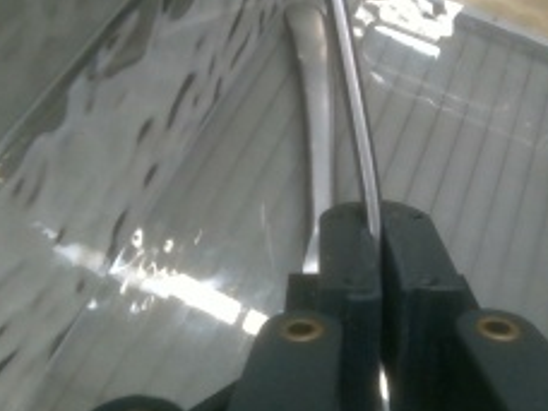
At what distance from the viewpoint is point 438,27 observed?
232mm

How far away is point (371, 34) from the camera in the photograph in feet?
0.746

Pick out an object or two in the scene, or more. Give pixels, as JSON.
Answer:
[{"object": "thin metal utensil handle", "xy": [352, 102]}]

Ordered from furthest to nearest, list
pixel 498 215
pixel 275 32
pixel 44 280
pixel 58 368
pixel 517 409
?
pixel 275 32 > pixel 498 215 > pixel 58 368 > pixel 44 280 > pixel 517 409

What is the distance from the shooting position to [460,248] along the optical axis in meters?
0.184

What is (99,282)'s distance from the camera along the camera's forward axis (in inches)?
6.79

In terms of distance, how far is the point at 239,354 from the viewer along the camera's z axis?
16.5 cm

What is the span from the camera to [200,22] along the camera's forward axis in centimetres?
16.1

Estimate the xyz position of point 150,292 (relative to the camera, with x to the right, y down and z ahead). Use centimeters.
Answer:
(-3.9, 2.8, 17.3)

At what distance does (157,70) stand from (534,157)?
0.487ft

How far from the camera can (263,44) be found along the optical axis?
21.1 centimetres

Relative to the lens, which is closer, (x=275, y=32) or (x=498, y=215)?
(x=498, y=215)

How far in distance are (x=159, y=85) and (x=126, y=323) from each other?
0.074m

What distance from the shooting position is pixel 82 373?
16.2 centimetres

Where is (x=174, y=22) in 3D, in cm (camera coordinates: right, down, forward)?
(-2.7, -5.1, 14.8)

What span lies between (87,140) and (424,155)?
126 millimetres

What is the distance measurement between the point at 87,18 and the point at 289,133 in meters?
0.082

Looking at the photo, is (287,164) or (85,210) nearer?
(85,210)
